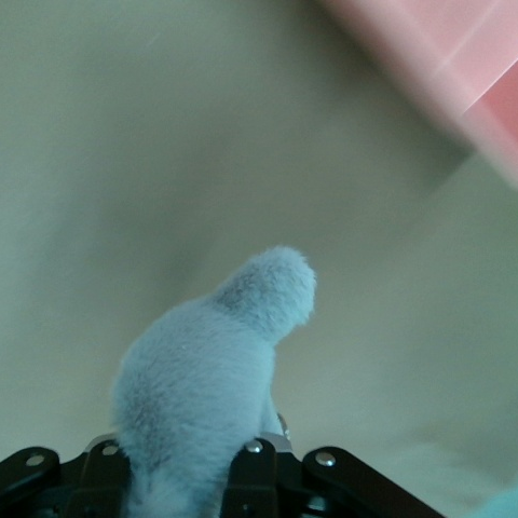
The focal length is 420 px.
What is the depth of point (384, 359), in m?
0.487
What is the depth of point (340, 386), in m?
0.507
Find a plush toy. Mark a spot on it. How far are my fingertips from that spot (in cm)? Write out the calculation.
Where the fingertips would meet: at (197, 412), depth: about 16.4 cm
Plush toy: at (192, 398), depth: about 12.0 cm
Ahead = object depth - fingertip depth = 12.0 - 16.4 = -4.4 cm
Right of the fingertips: about 0.1 cm
Down from the fingertips: about -2.0 cm
Total distance = sqrt(ahead^2 + right^2 + down^2) = sqrt((-4.4)^2 + 0.1^2 + (-2.0)^2) = 4.8 cm
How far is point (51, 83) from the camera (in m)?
0.290
